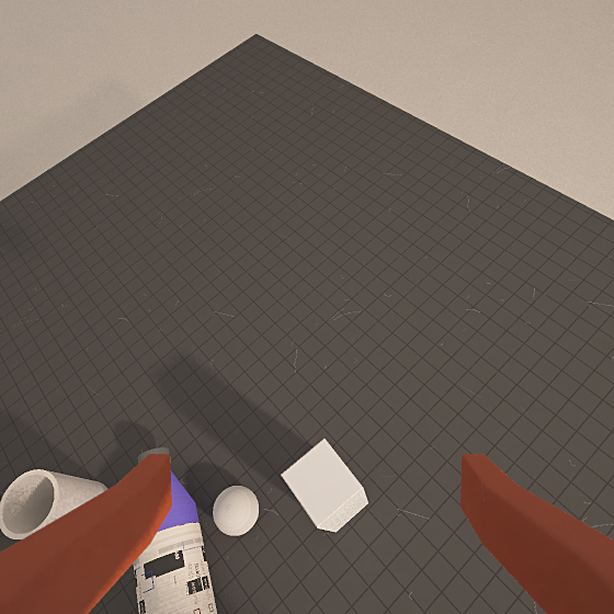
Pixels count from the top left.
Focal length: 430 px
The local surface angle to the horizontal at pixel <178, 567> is 33°.
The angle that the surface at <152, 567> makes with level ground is 5°.
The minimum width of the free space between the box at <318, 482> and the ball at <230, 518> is 0.046 metres.
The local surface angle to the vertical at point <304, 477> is 90°.
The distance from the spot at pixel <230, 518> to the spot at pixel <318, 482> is 0.133 metres.
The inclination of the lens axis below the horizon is 60°.
